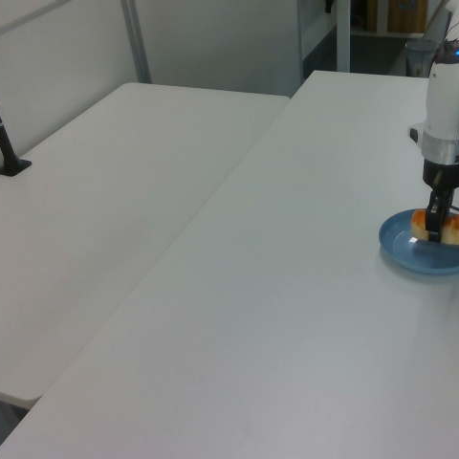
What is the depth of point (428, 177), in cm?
102.1
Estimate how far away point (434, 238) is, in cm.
109.3
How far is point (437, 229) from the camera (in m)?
1.05
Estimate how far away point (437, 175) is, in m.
1.00
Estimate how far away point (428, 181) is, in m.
1.02
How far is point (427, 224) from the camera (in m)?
1.05
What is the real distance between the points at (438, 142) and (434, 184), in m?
0.09
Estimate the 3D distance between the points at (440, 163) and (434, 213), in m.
0.09
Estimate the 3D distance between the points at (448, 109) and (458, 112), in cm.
1.7
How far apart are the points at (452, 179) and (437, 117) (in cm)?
12.1
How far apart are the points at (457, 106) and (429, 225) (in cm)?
23.6
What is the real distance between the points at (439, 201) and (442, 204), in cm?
0.8
